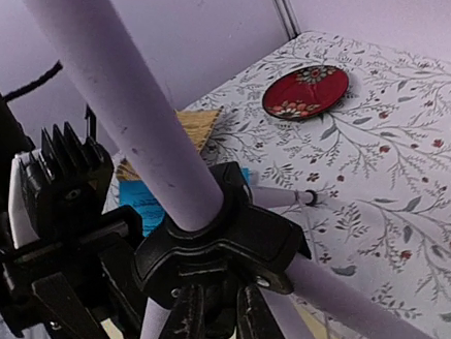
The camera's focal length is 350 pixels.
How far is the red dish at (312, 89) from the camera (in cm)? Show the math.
Real size ~ 15.8 cm
Edge pixels: (266, 112), (345, 73)
Size in pixels = sqrt((345 - 266)**2 + (112 - 73)**2) = 88 px
Distance from the camera = focal length * real size / size in pixels = 350 * 15.8 / 88 = 62.8 cm
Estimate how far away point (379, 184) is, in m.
0.395
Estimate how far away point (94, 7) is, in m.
0.075
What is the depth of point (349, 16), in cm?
68.5
